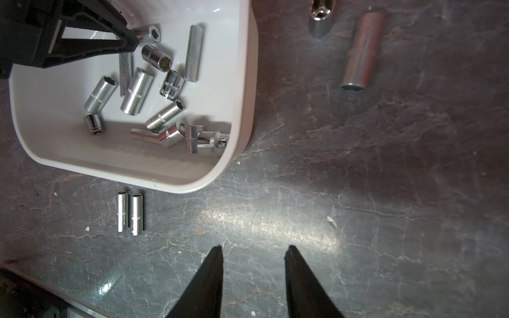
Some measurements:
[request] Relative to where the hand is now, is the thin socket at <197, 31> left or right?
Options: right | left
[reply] left
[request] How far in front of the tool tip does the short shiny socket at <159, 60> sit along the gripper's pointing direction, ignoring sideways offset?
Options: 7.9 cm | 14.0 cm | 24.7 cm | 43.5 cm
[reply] 14.0 cm
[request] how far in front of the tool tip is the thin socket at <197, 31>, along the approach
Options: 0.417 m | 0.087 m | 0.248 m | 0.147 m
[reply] 0.147 m
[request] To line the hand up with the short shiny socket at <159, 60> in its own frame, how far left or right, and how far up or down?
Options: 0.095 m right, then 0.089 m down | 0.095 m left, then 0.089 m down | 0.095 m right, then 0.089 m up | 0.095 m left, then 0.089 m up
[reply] 0.095 m left, then 0.089 m up
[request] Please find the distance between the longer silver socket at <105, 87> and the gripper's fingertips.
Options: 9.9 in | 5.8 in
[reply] 9.9 in
